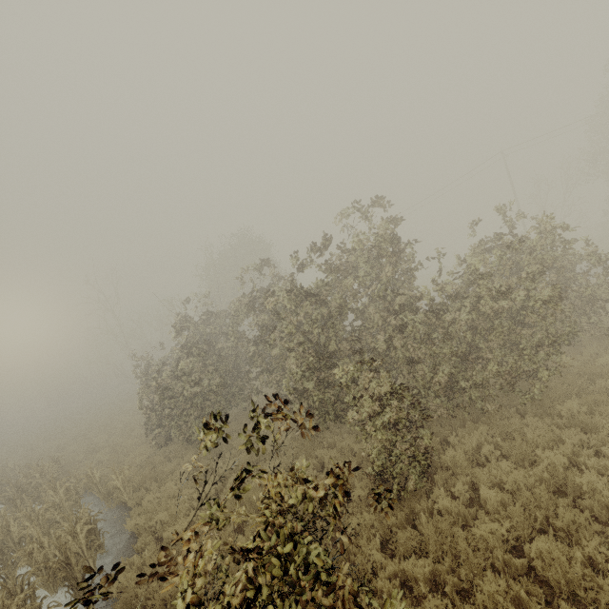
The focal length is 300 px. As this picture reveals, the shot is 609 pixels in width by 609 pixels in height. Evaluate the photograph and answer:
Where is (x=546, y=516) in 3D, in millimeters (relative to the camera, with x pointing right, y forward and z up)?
(4343, 5461, -3797)

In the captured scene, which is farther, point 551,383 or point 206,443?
point 551,383

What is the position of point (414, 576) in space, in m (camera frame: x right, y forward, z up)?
(1.86, 5.16, -4.60)

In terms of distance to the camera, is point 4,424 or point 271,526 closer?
point 271,526

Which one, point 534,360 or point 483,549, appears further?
point 534,360

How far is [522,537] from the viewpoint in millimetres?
5246

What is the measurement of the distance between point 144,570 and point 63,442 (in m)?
23.3

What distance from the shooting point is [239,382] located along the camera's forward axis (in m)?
15.0

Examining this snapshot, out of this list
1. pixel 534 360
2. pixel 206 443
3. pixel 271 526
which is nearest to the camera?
pixel 206 443

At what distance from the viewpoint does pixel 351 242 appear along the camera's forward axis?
960 cm

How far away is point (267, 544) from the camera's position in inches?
95.0

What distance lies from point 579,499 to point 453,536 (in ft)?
7.58

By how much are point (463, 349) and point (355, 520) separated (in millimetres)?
5303

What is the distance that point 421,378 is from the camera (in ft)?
28.0

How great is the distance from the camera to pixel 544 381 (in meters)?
8.09

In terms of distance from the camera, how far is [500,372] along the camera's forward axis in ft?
26.3

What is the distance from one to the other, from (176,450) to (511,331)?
13.8 meters

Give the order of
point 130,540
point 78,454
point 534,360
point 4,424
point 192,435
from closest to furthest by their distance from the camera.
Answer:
point 534,360, point 130,540, point 192,435, point 78,454, point 4,424

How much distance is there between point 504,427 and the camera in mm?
7887

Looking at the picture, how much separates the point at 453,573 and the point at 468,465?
2.49 meters

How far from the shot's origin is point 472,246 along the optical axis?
10.4 meters

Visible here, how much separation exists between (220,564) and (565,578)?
5.40 meters

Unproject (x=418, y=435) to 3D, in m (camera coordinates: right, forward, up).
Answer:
(2.47, 6.60, -2.84)
